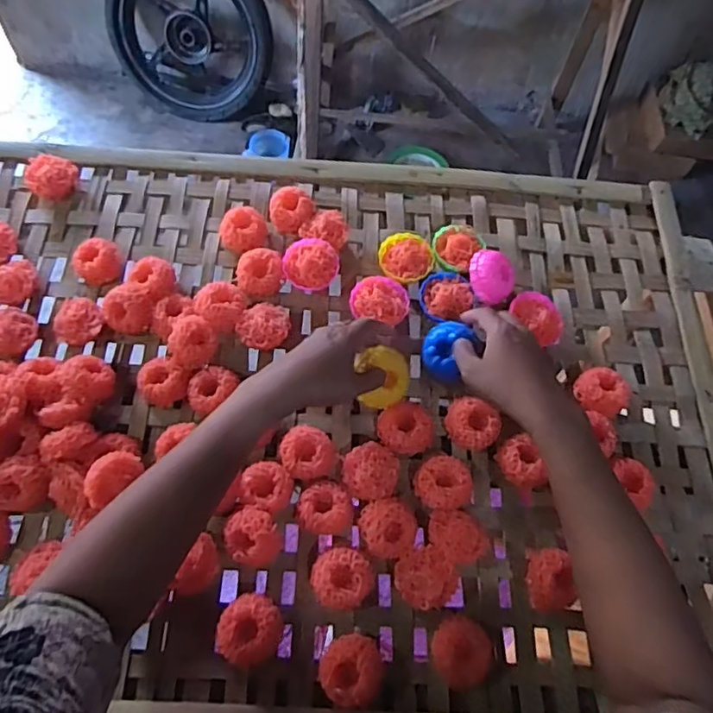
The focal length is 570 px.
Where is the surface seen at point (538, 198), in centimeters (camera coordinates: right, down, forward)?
(22.8, -19.7, 71.8)

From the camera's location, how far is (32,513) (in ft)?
1.720

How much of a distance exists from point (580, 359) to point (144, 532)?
463 millimetres

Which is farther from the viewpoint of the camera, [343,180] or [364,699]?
[343,180]

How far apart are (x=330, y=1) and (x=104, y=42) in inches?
36.66

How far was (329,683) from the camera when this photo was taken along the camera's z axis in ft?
1.531

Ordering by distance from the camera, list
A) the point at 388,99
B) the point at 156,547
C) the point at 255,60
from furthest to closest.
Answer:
1. the point at 388,99
2. the point at 255,60
3. the point at 156,547

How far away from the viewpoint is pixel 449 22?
1.990 metres

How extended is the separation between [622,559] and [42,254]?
65.8cm

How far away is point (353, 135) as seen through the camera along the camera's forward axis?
82.85 inches

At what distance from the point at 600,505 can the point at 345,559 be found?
0.216 m

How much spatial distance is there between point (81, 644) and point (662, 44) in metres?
2.447

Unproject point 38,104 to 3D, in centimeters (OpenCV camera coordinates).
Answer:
(-117.4, -92.9, 211.6)

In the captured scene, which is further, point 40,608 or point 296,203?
point 296,203

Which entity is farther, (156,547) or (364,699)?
(364,699)

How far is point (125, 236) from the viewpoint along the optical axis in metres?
0.669

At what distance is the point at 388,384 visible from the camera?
556 millimetres

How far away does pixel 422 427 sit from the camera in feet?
1.820

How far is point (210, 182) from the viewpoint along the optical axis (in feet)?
2.302

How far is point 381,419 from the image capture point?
0.574m

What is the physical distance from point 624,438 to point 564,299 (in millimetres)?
169

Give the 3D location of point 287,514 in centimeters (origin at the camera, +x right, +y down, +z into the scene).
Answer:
(-6.5, 14.8, 53.7)

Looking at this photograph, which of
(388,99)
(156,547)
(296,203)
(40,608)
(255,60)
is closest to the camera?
(40,608)
